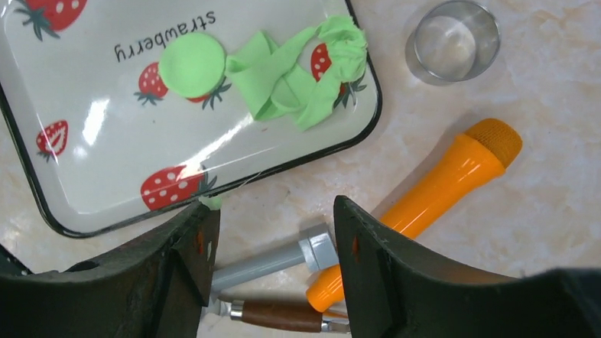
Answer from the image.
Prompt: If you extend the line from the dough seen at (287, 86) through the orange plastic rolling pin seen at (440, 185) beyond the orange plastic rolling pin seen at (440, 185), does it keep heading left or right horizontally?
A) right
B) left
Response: A

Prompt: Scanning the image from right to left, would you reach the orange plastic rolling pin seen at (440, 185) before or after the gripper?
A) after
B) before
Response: B

